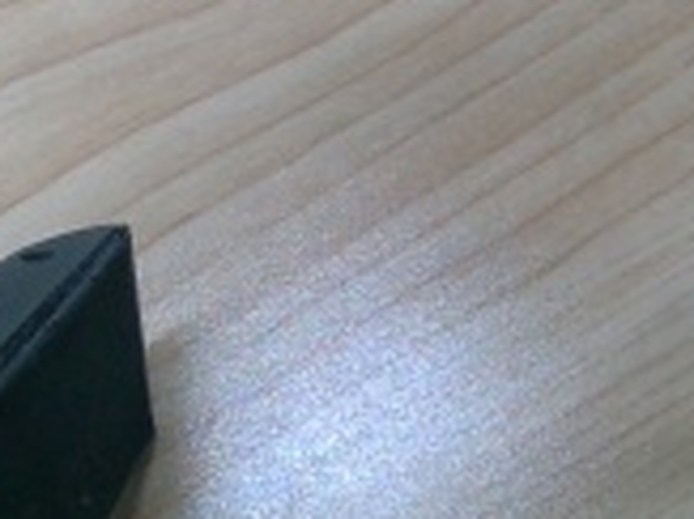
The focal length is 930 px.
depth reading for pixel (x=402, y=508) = 9.7 cm
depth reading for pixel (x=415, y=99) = 12.2 cm
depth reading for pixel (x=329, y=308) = 10.9 cm
